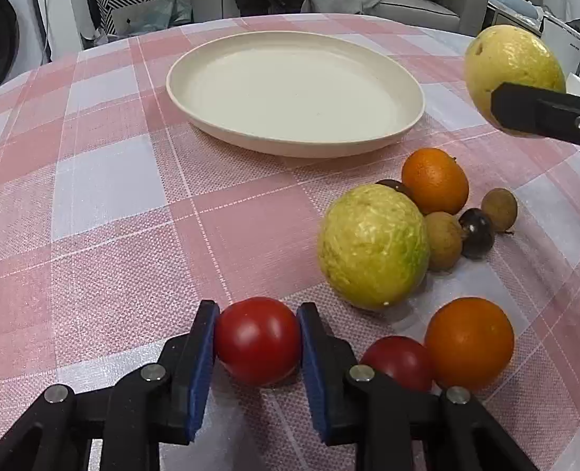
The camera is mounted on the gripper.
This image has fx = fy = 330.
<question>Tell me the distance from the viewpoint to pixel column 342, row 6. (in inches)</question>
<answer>About 38.6 in.</answer>
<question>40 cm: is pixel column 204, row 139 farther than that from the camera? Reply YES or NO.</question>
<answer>NO.</answer>
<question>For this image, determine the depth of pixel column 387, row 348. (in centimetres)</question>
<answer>About 10.6 cm.</answer>
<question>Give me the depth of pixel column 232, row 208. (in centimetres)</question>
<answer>About 16.9 cm.</answer>
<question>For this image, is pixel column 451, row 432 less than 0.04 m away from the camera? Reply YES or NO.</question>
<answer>NO.</answer>
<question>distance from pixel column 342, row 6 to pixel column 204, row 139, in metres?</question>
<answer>About 1.132 m.</answer>
